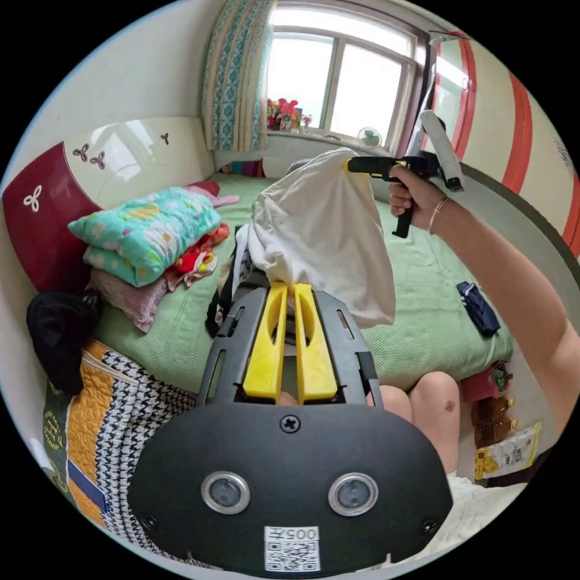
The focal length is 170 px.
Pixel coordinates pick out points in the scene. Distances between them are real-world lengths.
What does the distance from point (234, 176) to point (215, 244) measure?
46.50 inches

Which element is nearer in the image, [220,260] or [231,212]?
[220,260]

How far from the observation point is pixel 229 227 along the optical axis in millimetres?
792

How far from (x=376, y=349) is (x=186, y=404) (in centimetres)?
69.3

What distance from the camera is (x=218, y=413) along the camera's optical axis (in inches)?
1.87

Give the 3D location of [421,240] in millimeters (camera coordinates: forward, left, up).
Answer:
(980, -929, 352)

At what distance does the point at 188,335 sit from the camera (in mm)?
419

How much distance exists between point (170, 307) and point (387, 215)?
1512mm

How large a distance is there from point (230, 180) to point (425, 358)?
5.879 feet

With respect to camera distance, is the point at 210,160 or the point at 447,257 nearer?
the point at 447,257

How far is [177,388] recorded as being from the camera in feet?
1.507

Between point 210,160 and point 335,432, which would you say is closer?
point 335,432

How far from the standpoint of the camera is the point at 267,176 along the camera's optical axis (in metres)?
1.492

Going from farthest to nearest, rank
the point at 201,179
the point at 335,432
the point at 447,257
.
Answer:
the point at 201,179, the point at 447,257, the point at 335,432

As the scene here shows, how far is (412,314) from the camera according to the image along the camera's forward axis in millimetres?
535

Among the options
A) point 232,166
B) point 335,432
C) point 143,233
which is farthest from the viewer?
point 232,166

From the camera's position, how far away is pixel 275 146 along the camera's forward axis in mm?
1291

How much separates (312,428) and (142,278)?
1.760ft

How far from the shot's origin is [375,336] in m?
0.479

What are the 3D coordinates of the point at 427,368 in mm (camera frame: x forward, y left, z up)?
(413, -441, -252)

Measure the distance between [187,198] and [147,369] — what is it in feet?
2.054

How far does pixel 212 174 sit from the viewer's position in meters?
1.386

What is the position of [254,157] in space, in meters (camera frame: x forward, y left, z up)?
(1.358, 0.346, 1.275)
